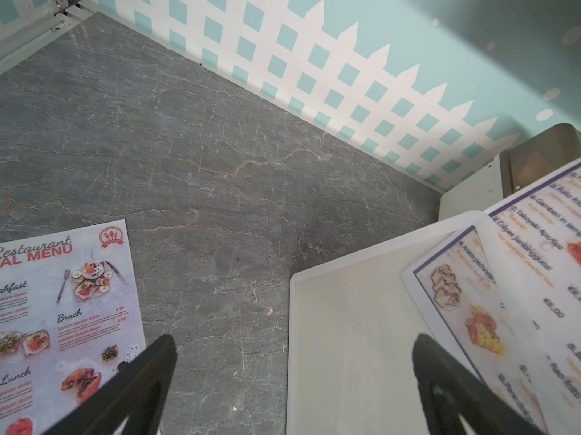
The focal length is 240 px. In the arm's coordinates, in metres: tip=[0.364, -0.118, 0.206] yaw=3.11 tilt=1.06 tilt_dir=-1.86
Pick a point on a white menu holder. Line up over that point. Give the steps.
White menu holder: pixel (345, 355)
Spot straight below the gripper: (213, 360)
Offset right in the image ≈ 0.104 m
Offset up in the image ≈ 0.002 m
Image right, in the arm's axes = (cos(yaw), sin(yaw)) = (cos(3.11), sin(3.11)) = (-1.000, 0.032)
Image up, in the arm's axes = (-sin(yaw), cos(yaw)) = (-0.032, -1.000)
Move = offset right · image right + offset up · image up = 0.104 · (-1.000, 0.032) + 0.002 · (-0.032, -1.000) = (-0.104, 0.001) m
Target = tip + move = (0.364, -0.118) + (-0.104, 0.001) = (0.260, -0.117) m
Length of the move = √((-0.104)² + 0.001²) = 0.104 m
Lined up already (within 0.02 m)? 0.104 ≥ 0.02, so no
